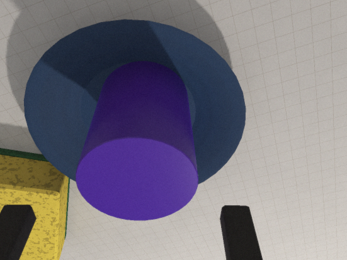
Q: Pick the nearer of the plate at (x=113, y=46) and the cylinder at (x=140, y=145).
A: The cylinder
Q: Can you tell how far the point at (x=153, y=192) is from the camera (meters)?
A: 0.151 meters
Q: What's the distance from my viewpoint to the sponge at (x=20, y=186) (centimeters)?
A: 21.2 centimeters
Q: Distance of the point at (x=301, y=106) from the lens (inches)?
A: 8.6 inches
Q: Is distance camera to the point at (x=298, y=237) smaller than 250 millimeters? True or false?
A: False
